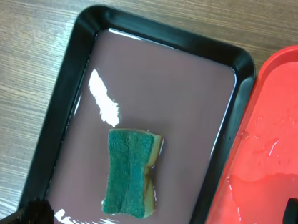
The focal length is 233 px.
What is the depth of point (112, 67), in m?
0.270
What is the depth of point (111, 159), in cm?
24.4
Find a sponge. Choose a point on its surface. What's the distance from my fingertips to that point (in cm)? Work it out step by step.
Where the fingertips would meet: pixel (167, 211), depth ~ 9.5 cm
Sponge: pixel (129, 172), depth ~ 24.4 cm
Ahead = object depth - fingertip depth = 24.4 - 9.5 = 14.9 cm
Right of the fingertips ~ -4.1 cm
Down from the fingertips ~ 1.1 cm
Straight-line distance = sqrt(ahead**2 + right**2 + down**2) = sqrt(14.9**2 + (-4.1)**2 + 1.1**2) = 15.5 cm
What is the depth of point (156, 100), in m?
0.268
